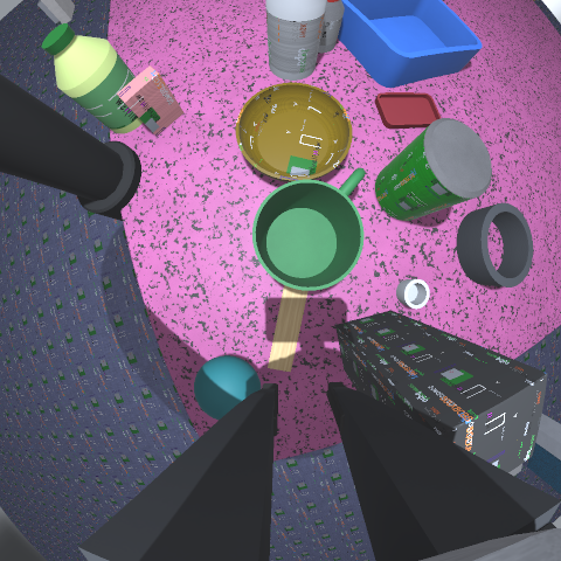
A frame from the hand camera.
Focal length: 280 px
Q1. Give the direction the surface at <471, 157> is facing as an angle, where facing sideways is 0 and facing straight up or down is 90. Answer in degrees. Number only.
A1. 90

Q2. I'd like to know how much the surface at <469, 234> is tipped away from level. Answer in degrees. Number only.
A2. 90

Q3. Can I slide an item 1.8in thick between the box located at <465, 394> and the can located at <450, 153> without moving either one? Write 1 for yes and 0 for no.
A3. 1

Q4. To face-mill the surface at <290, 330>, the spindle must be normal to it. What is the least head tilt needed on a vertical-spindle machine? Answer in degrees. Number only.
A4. 0

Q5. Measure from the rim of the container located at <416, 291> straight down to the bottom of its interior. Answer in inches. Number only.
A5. 0.7

